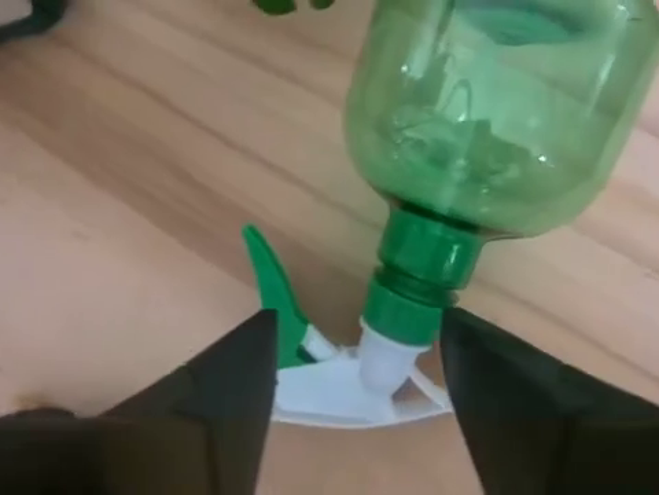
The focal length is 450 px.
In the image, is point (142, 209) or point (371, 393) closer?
point (371, 393)

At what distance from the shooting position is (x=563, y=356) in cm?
17.4

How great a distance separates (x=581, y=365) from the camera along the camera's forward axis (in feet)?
0.568

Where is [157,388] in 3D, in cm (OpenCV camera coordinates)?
(-2.6, 2.1, 6.5)

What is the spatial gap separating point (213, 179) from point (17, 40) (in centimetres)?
13.7

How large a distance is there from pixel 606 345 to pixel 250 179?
0.161 meters

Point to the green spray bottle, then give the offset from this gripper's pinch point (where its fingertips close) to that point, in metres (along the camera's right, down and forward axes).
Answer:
(489,153), offset (0.037, -0.046, 0.018)

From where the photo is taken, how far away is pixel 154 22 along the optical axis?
22.1cm

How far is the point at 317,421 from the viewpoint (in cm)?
16.5

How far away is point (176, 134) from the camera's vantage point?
21.0cm

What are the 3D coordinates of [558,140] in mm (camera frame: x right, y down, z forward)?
(63, -29, 123)

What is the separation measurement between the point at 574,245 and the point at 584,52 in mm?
86

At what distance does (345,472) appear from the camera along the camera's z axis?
0.176 meters

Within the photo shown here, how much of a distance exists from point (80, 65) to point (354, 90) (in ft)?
0.530

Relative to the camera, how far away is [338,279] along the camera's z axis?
0.621ft

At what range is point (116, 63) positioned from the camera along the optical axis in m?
0.220

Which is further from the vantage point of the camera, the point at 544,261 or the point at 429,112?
the point at 544,261

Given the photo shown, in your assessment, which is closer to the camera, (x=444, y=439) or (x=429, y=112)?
(x=429, y=112)
